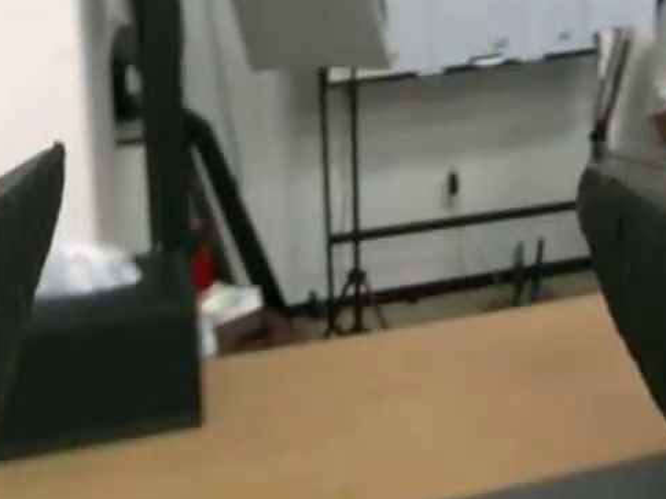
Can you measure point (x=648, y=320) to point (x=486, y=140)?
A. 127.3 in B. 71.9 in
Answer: A.
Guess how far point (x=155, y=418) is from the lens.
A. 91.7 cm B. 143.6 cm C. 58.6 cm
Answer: C.
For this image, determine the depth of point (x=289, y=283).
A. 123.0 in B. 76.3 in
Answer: A.
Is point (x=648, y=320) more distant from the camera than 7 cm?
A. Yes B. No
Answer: A.
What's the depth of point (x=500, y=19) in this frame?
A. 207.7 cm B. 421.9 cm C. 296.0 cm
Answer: C.
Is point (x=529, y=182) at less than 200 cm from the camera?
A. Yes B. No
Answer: B.
